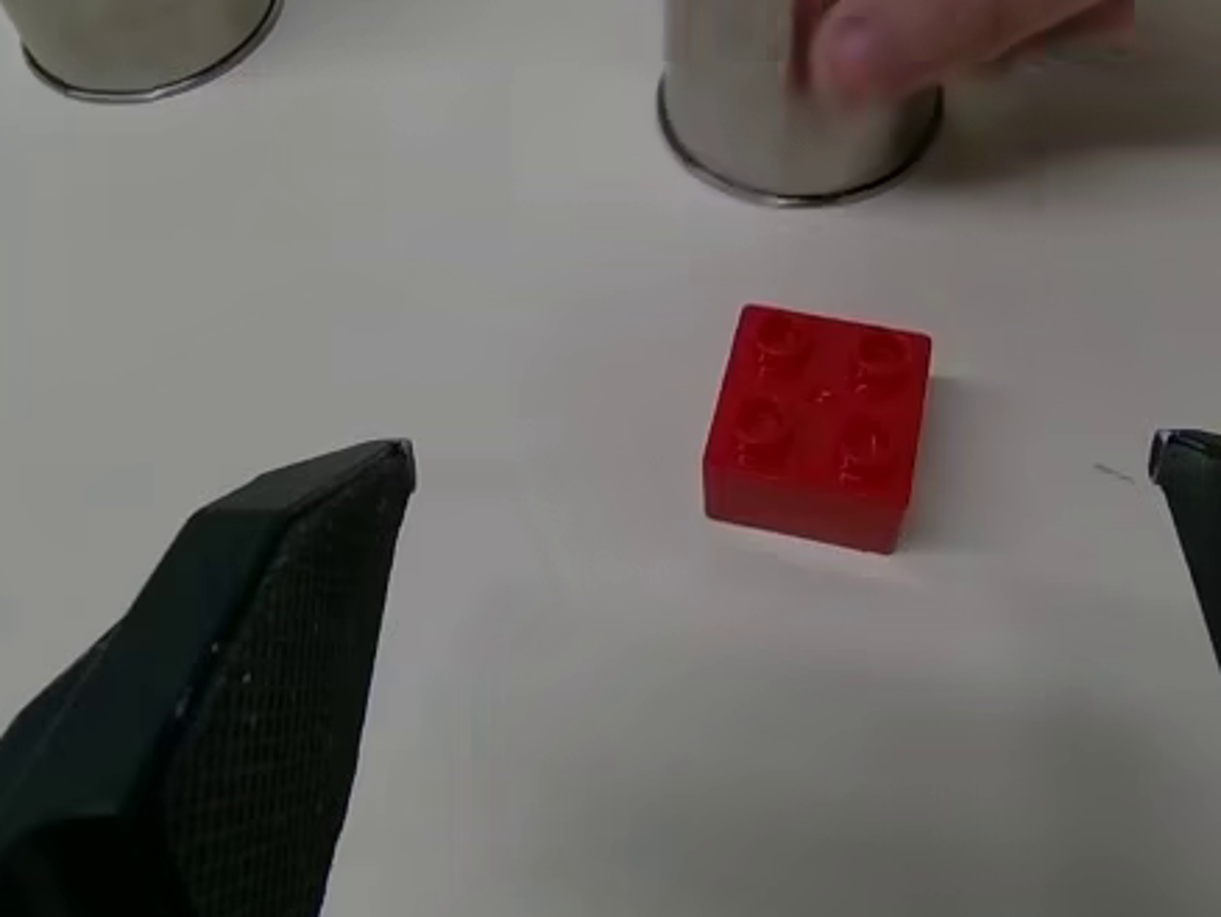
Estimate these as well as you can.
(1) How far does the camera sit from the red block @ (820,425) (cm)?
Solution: ~17.4 centimeters
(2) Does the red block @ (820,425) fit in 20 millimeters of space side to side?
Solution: no
